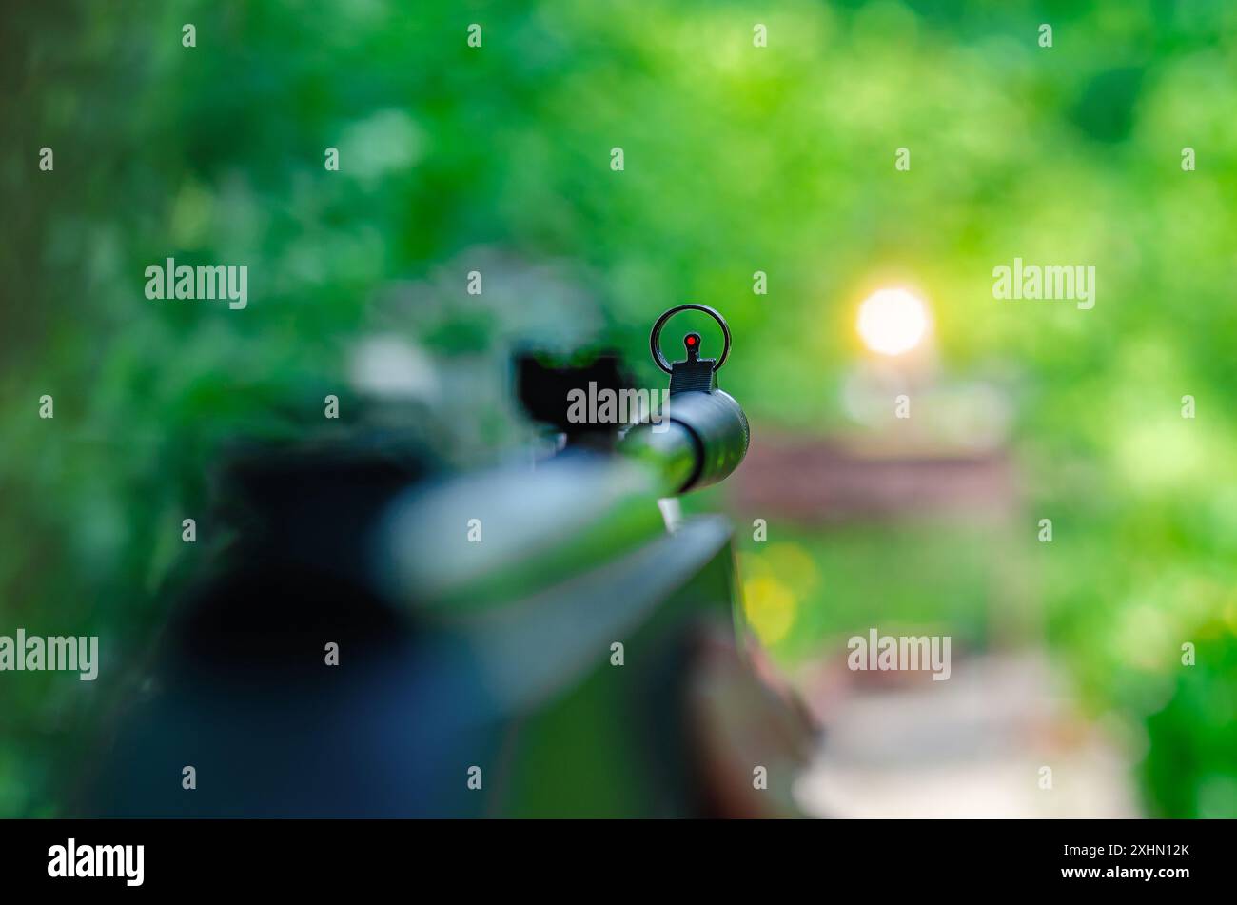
Could you tell me the width of the blued metal barrel at (692,441) (cm)? About 2.1 cm across.
